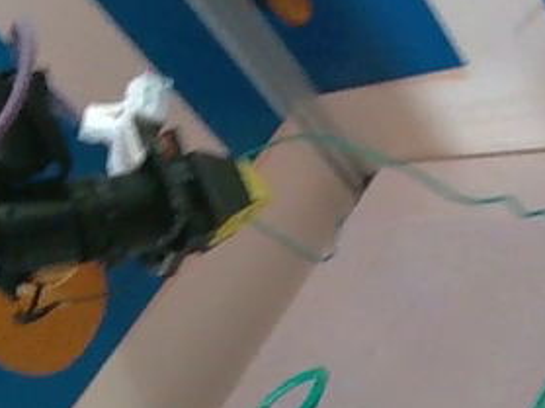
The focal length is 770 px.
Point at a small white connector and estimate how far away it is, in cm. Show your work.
Location: (106, 123)
Edge pixels: (104, 143), (170, 88)
Apparent size = sqrt((170 - 104)^2 + (143 - 88)^2) = 86 px
Real size: about 6.2 cm
Distance from the camera = focal length * real size / apparent size = 770 * 6.2 / 86 = 55.5 cm
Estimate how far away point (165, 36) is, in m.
0.916
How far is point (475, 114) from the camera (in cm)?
90.6
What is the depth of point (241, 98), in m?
0.994
